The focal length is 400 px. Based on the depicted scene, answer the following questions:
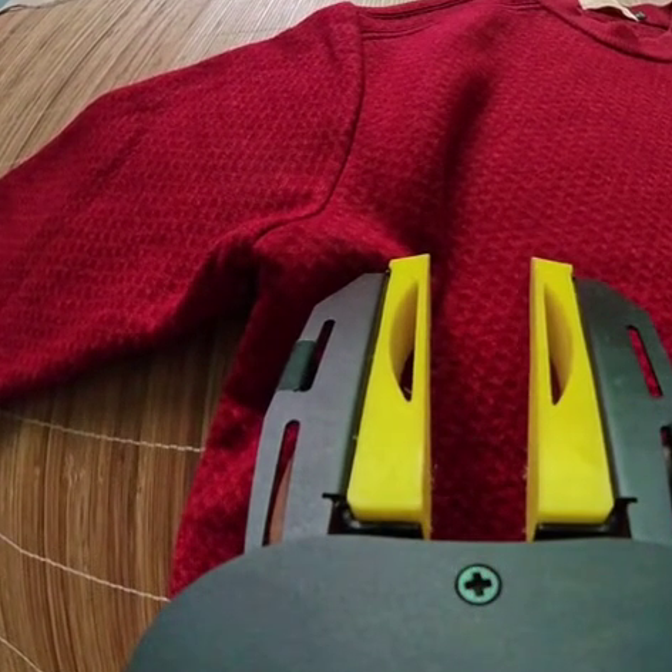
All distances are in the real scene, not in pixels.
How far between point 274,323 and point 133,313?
0.245ft

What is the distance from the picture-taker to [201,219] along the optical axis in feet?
0.66

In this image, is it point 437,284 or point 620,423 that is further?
point 437,284

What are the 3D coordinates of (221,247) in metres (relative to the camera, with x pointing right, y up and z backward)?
(-0.049, 0.035, -0.170)

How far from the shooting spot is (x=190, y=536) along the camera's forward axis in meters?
0.15

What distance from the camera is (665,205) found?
16.1 cm

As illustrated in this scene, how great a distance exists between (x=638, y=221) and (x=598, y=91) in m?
0.11

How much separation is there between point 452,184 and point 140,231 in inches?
6.49

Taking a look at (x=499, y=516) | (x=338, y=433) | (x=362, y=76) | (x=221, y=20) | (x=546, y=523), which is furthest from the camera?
(x=221, y=20)

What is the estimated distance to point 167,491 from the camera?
0.564 ft

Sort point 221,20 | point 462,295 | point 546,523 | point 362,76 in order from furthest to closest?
point 221,20 → point 362,76 → point 462,295 → point 546,523

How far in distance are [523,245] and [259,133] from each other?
0.522 ft

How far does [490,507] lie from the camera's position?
0.464 feet

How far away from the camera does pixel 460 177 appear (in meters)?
0.19

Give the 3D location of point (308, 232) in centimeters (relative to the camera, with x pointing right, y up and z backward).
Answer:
(-1.2, 4.1, -16.3)

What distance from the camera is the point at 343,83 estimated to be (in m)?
0.22

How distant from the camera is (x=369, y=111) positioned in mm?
207

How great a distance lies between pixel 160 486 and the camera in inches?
6.82

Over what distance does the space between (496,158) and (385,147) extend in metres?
0.06

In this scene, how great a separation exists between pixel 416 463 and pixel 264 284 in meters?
0.11

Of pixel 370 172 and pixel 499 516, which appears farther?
pixel 370 172

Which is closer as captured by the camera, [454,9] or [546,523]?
[546,523]

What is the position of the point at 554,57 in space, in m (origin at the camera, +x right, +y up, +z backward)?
(0.139, 0.194, -0.207)
